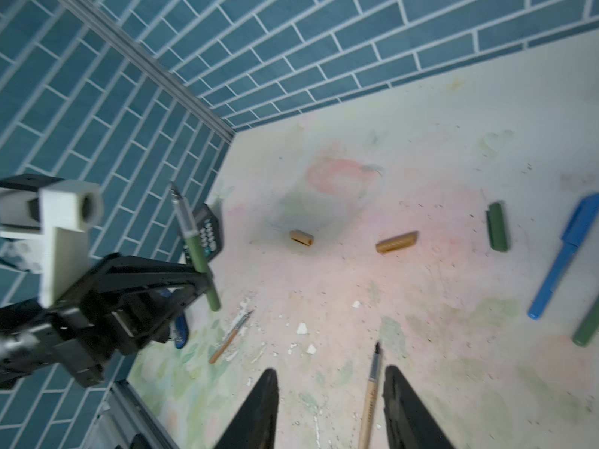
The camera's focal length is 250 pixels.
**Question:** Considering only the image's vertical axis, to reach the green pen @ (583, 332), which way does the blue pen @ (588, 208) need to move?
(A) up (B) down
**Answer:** B

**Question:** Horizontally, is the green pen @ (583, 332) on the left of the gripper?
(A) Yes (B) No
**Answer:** B

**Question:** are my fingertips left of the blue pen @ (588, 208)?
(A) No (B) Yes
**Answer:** B

